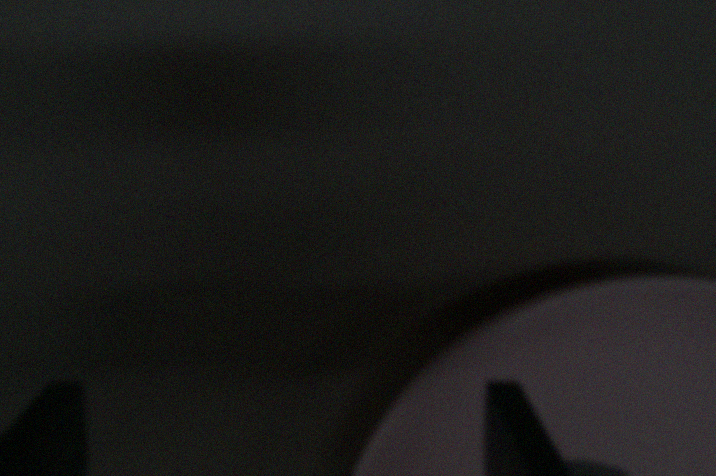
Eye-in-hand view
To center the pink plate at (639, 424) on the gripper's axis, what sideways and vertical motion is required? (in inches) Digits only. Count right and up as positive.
5.0, -2.0
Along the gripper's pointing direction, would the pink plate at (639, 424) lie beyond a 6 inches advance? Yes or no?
no
